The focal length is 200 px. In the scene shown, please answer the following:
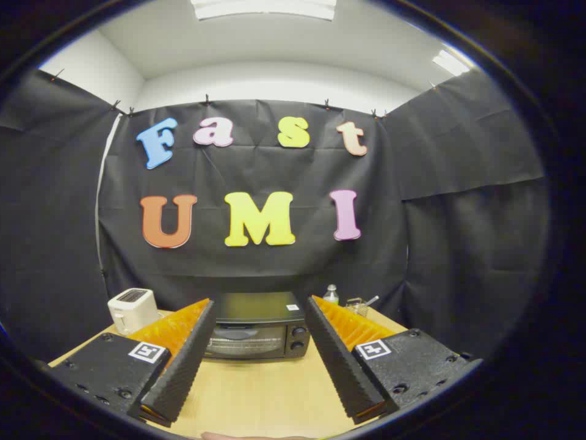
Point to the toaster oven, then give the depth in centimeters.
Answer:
(258, 327), 40.5 centimeters

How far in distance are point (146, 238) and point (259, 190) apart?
2.182 ft

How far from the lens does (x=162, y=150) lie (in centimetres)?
94.7

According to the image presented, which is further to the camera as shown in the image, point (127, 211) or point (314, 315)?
point (127, 211)

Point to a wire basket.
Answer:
(356,305)

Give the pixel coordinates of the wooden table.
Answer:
(261, 391)

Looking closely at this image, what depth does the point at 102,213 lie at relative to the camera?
73.8 centimetres

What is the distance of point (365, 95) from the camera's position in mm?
1404

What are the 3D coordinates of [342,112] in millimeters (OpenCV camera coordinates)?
(414, -941, 1299)

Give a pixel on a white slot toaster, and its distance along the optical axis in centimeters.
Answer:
[133,308], 41.4 centimeters

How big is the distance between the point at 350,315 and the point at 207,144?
47.10 inches

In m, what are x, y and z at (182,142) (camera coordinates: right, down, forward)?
(-0.640, -0.552, 0.984)

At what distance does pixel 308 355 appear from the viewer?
485mm

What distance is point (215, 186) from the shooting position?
3.240ft

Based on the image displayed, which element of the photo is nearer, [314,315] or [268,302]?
[314,315]

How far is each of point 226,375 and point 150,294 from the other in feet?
1.467

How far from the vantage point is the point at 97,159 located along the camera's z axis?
715 mm

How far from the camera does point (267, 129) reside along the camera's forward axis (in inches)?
44.00

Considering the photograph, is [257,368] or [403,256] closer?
[257,368]

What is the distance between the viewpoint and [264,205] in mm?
1023

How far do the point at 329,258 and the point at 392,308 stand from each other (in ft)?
1.945

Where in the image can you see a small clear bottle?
(331, 294)
